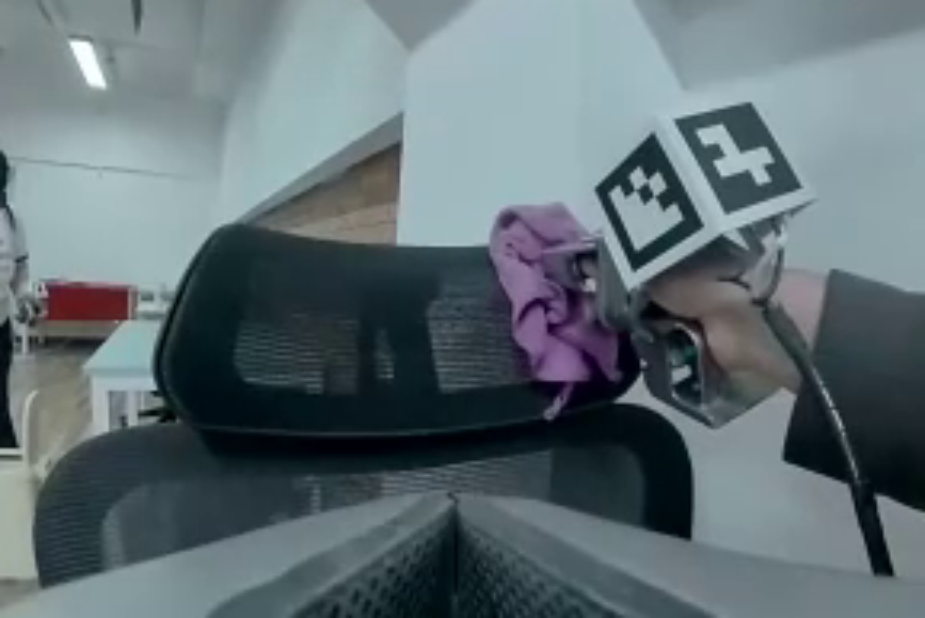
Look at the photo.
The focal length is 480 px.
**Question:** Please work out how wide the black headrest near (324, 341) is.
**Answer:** 15.3 cm

